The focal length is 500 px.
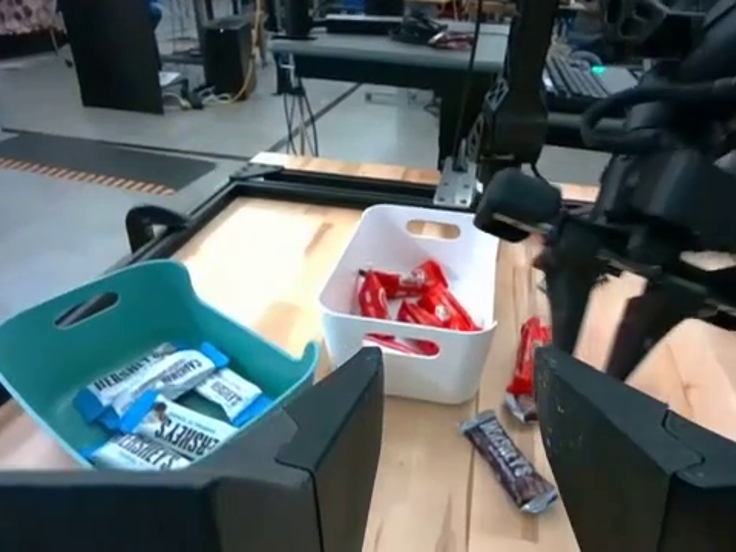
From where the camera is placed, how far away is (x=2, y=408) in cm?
39.9

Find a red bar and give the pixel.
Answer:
(526, 361)

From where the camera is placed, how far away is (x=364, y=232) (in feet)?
1.624

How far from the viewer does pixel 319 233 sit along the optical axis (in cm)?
63.6

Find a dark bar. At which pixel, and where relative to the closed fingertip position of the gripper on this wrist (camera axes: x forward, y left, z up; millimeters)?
[515,462], offset (232, -84, -111)

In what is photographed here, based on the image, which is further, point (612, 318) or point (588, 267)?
point (612, 318)

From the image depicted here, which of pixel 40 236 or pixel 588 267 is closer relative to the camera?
pixel 588 267

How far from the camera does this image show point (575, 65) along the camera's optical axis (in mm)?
1152

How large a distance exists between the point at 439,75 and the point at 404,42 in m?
0.155

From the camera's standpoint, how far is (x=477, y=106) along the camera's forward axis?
0.887m

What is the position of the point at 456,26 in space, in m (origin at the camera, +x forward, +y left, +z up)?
(1.106, -0.201, 0.562)

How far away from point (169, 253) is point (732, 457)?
59.4 cm

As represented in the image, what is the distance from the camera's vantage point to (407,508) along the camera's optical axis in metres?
0.320

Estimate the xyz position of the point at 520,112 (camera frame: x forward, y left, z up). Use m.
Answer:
(0.564, -0.178, 0.190)

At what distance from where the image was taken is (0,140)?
3.433 meters

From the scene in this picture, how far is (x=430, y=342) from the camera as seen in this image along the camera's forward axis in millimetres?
369

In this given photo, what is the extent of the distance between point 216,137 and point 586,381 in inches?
147.96

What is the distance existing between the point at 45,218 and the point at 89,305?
253.8cm

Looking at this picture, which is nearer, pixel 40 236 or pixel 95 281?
pixel 95 281
